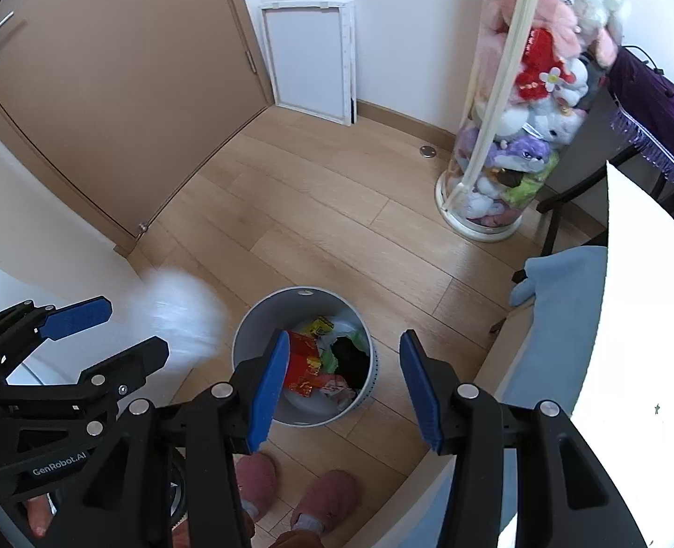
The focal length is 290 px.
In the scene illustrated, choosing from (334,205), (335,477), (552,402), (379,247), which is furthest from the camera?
(334,205)

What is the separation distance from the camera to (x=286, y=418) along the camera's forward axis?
424 millimetres

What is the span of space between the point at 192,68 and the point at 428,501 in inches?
48.96

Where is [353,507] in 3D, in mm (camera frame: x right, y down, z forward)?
(35, 568, 528)

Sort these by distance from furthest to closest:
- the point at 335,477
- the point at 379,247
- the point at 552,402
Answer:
1. the point at 379,247
2. the point at 335,477
3. the point at 552,402

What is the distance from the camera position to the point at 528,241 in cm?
72.6

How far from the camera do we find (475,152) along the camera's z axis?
1.740 feet

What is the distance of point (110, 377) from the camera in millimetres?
90

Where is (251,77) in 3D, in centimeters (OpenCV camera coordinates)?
(-35.1, -78.1, 92.1)

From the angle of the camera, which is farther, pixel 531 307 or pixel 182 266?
pixel 182 266

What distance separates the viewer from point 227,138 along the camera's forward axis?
1029mm

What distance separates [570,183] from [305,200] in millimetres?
838

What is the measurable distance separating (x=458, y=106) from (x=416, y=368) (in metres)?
0.898

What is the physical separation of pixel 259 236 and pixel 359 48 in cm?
69.2

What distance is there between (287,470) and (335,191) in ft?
2.625

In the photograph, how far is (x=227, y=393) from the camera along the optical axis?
7.7cm

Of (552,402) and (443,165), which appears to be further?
(443,165)

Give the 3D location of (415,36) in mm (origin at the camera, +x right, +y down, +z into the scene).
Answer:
(216, -662, 577)

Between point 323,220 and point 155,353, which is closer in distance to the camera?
point 155,353

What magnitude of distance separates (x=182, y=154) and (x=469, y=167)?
960 mm

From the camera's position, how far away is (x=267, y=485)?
0.538m

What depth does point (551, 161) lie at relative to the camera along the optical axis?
45.3cm

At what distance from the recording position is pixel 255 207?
0.882 meters
